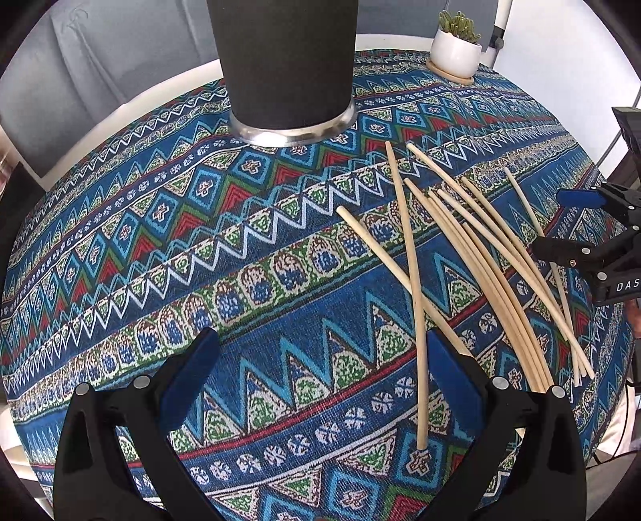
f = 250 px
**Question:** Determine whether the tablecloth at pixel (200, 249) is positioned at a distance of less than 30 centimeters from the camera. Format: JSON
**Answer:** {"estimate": true}

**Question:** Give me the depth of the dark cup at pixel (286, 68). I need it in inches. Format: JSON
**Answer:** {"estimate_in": 5}

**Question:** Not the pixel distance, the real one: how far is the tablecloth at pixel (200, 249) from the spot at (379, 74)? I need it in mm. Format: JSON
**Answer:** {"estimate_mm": 293}

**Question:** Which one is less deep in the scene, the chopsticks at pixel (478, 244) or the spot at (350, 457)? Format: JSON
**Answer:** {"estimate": "spot at (350, 457)"}

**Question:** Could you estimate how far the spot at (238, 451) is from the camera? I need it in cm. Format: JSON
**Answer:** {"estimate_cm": 9}

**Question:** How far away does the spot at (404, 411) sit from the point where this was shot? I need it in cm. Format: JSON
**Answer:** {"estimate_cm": 10}

